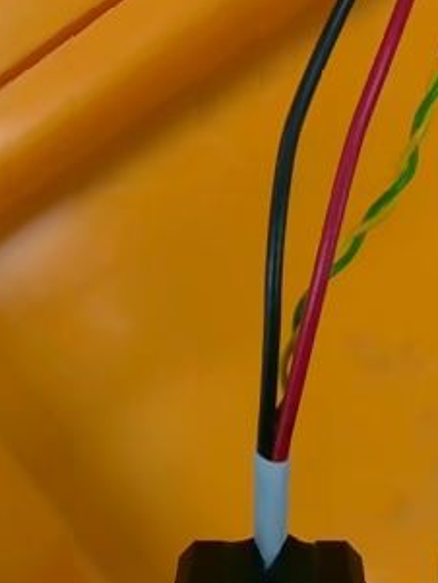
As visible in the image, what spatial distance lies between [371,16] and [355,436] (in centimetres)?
13.8

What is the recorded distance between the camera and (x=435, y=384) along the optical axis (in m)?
0.255

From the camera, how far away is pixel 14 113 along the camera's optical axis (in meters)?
0.183

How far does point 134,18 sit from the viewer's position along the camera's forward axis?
0.565 ft

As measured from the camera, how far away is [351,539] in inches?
10.80

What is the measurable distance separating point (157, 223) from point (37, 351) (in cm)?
6.2

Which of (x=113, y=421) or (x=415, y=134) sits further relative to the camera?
(x=113, y=421)

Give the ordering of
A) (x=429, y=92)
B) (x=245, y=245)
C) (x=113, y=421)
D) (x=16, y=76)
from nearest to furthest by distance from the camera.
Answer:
(x=16, y=76) → (x=429, y=92) → (x=245, y=245) → (x=113, y=421)

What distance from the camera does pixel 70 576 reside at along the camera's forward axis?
283 mm

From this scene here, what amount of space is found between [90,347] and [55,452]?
4.1 cm

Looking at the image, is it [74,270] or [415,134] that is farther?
[74,270]

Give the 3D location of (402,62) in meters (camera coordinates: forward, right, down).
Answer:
(0.228, 0.057, -0.071)

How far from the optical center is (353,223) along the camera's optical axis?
244mm

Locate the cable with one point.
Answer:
(369, 97)

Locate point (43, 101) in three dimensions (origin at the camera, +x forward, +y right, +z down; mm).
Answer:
(181, -42, -45)

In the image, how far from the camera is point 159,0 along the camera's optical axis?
0.559ft

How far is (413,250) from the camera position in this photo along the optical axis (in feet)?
0.800

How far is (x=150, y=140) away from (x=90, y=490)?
0.412 ft
